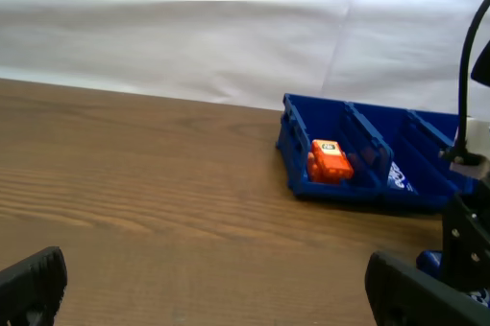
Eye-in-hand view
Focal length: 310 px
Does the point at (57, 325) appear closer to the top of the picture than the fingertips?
no
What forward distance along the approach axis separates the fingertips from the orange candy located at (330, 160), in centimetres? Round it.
29 cm
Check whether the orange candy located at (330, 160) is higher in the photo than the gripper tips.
yes
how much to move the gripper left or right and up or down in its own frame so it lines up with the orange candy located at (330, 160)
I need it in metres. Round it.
right: 0.14 m; down: 0.11 m
